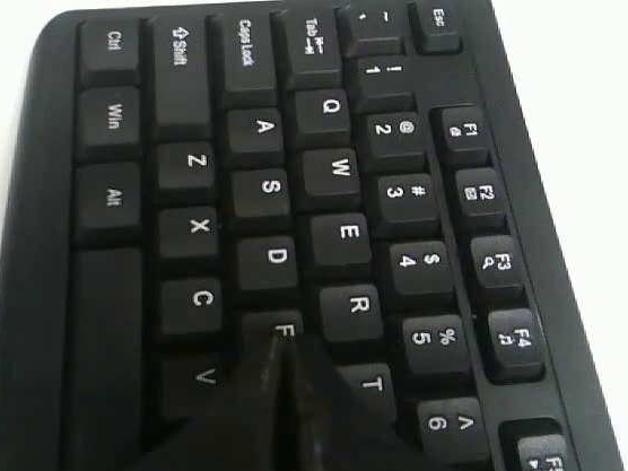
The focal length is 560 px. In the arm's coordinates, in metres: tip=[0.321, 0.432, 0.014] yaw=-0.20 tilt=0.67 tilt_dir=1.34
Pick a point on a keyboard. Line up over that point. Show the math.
Keyboard: at (244, 169)
Going straight down, the gripper lands at: (282, 406)
Offset right in the image ≈ -0.010 m
Offset up in the image ≈ 0.061 m
Image right, in the arm's axes = (cos(yaw), sin(yaw)) = (cos(-0.20), sin(-0.20)) = (0.980, -0.199)
Image up, in the arm's axes = (-sin(yaw), cos(yaw)) = (0.199, 0.980)
Move = offset right × image right + offset up × image up = -0.010 × (0.980, -0.199) + 0.061 × (0.199, 0.980) = (0.002, 0.062) m
Target = tip + move = (0.321, 0.432) + (0.002, 0.062) = (0.323, 0.494) m
Length of the move = √(0.002² + 0.062²) = 0.062 m
Already lined up (within 0.02 m)? 0.062 ≥ 0.02, so no
